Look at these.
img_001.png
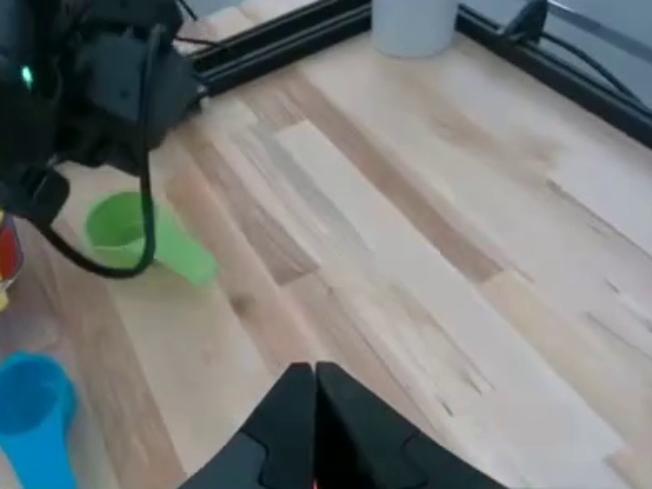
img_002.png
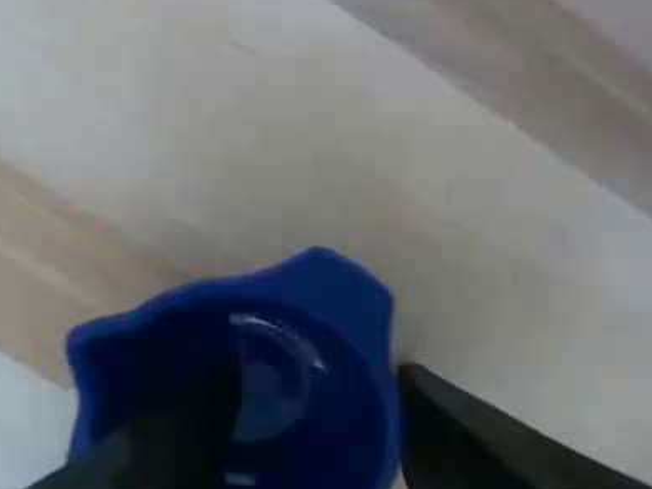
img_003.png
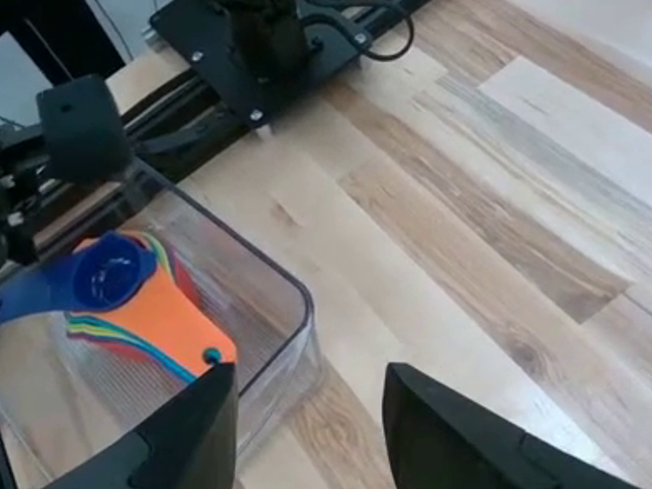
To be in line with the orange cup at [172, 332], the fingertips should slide 6.4cm left.
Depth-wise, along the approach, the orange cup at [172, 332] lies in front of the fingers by 19.8cm.
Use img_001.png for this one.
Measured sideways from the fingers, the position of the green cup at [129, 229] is 13.5cm left.
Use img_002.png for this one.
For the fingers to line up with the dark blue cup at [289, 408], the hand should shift 0.5cm left.
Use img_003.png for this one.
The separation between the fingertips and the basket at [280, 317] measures 27.6cm.
